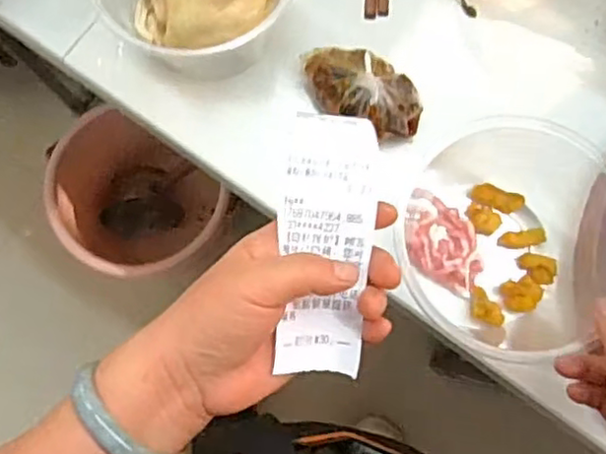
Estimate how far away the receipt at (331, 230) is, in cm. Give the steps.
Edges: (337, 116), (309, 372)
Actual size: about 14.3 cm
Apparent size = sqrt((337 - 309)^2 + (372 - 116)^2) = 258 px
Focal length: about 650 px
Depth = focal length * actual size / apparent size = 650 * 14.3 / 258 = 36.0 cm
